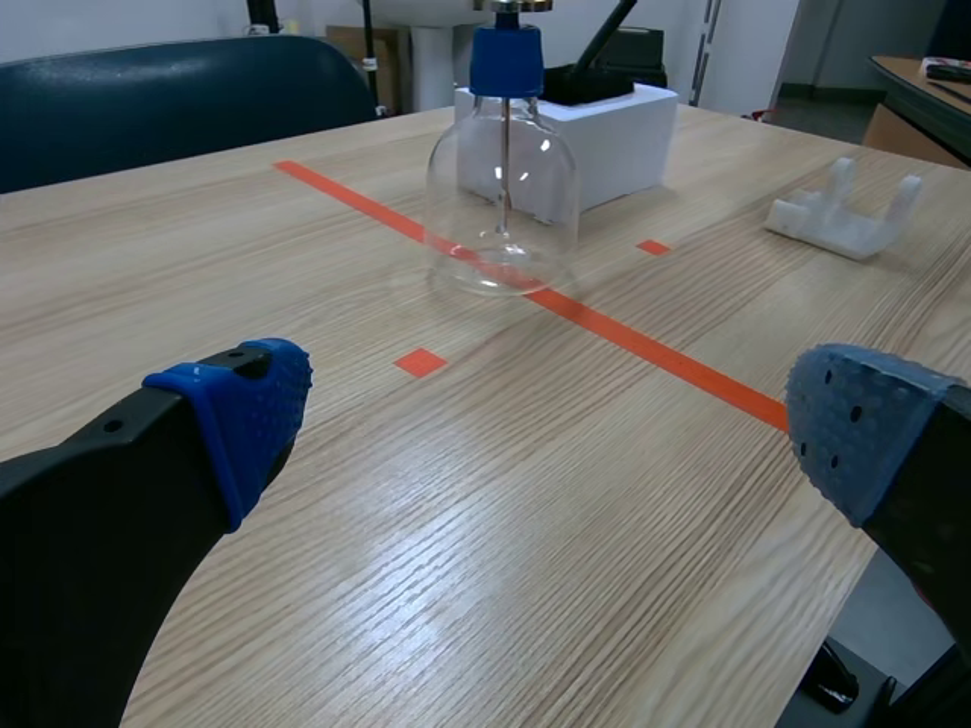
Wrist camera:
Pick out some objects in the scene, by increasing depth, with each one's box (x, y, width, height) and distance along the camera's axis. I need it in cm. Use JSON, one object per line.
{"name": "orange tape strip", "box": [275, 161, 512, 271], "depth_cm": 30.0}
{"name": "orange tape strip", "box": [394, 349, 52, 29], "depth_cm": 30.9}
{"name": "clear glass bottle", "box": [423, 96, 157, 200], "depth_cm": 32.8}
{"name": "white plastic holder", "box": [765, 158, 157, 103], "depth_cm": 43.2}
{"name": "black device", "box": [542, 0, 95, 106], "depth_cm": 45.8}
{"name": "white box", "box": [455, 85, 223, 126], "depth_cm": 47.7}
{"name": "dark blue chair", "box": [0, 36, 375, 157], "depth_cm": 54.7}
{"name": "black device", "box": [361, 0, 23, 115], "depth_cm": 187.7}
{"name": "black device", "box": [595, 27, 73, 61], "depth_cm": 234.6}
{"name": "cardboard box", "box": [326, 26, 79, 89], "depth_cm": 245.6}

